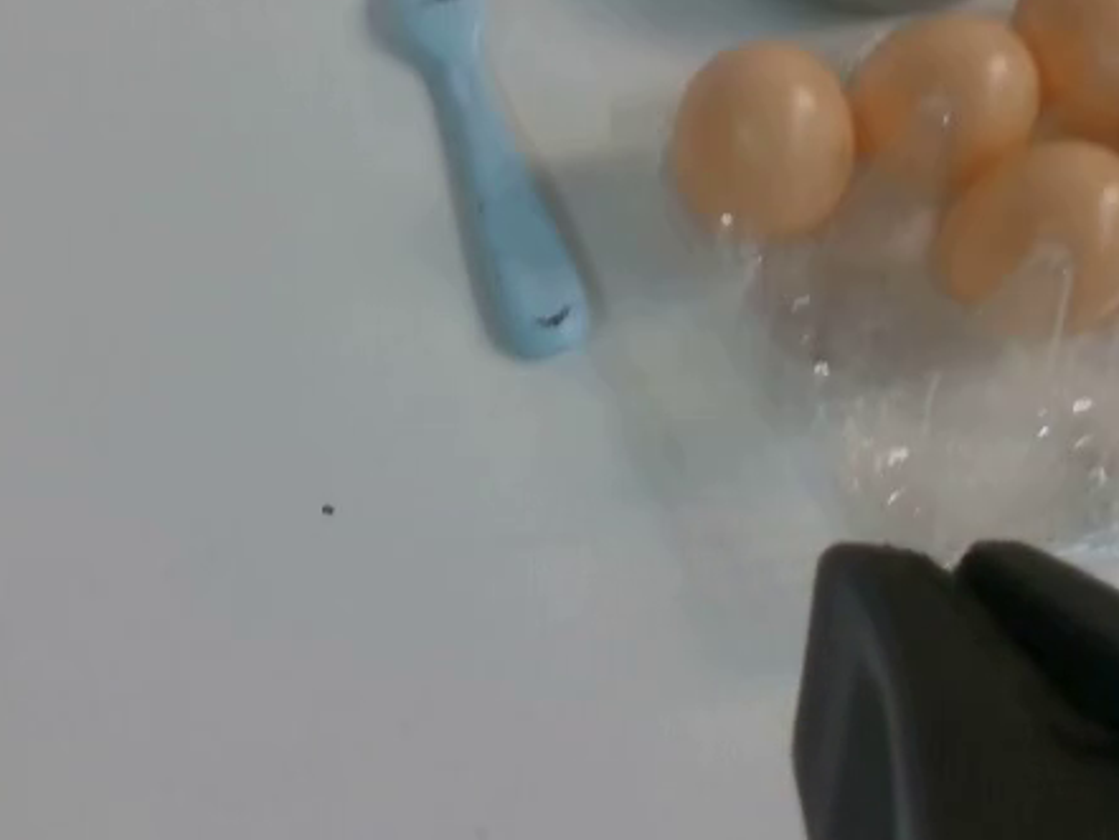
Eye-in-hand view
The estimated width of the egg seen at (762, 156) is 4 centimeters.
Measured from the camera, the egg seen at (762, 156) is 36 centimeters away.
